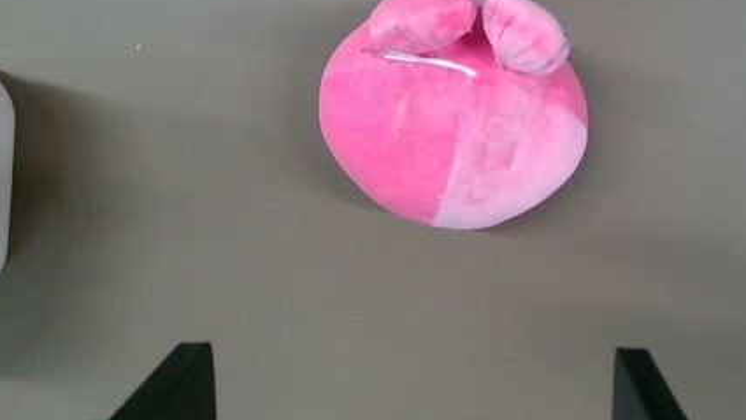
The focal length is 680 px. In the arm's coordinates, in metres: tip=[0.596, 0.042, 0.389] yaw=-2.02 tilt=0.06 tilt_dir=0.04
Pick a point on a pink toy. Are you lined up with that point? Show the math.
Pink toy: at (451, 109)
Spot straight below the gripper: (455, 185)
Gap right in the picture: about -0.002 m
Gap up in the picture: about 0.048 m
Picture right, in the arm's axes = (cos(yaw), sin(yaw)) = (cos(-2.02), sin(-2.02)) = (-0.434, -0.901)
Picture up, in the arm's axes = (-sin(yaw), cos(yaw)) = (0.901, -0.434)
Move = gap right * picture right + gap up * picture up = -0.002 * (-0.434, -0.901) + 0.048 * (0.901, -0.434) = (0.044, -0.019) m
New position = tip + move = (0.596, 0.042) + (0.044, -0.019) = (0.640, 0.023) m
Distance to move = sqrt(0.044^2 + (-0.019)^2) = 0.048 m
Lined up (within 0.02 m)? 0.048 >= 0.02, so no
